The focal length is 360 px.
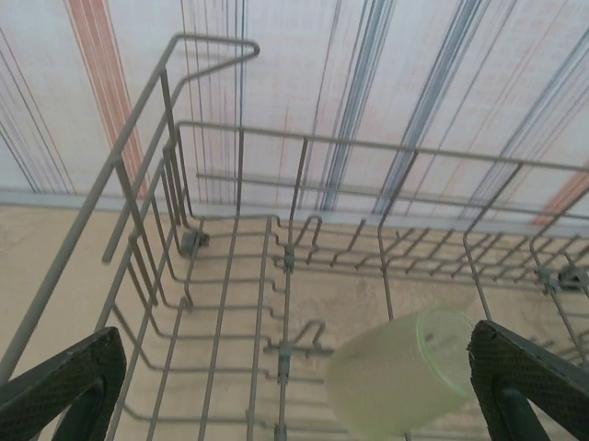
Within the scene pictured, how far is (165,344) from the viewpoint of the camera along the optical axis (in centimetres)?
35.9

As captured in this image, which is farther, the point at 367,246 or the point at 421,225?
the point at 421,225

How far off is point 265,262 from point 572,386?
36.8cm

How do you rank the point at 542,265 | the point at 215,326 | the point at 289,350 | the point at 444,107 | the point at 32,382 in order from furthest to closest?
the point at 542,265 > the point at 444,107 > the point at 215,326 > the point at 289,350 > the point at 32,382

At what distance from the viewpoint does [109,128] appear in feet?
1.37

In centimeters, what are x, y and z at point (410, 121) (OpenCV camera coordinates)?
(14.2, -11.4, 42.2)

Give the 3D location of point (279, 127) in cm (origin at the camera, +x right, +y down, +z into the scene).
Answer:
(-1.4, -10.8, 42.5)

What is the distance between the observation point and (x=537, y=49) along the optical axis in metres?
0.36

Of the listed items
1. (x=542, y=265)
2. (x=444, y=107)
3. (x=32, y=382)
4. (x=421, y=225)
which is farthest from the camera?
(x=421, y=225)

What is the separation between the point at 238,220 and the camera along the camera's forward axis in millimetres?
473

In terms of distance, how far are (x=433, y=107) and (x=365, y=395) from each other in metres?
0.32

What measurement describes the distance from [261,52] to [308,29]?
0.05m

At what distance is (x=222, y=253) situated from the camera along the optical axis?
0.43 metres

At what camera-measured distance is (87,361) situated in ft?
0.26

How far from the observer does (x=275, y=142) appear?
441 millimetres

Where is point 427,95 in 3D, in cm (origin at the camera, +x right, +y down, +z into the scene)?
(15.2, -13.7, 39.7)

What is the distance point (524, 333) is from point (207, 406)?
359 mm

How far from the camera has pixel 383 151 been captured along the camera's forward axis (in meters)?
0.45

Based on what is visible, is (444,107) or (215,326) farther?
(444,107)

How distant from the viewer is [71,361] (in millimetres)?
73

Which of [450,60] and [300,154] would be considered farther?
[300,154]

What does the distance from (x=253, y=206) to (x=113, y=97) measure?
21.8 centimetres

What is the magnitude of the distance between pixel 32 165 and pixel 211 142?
0.776ft
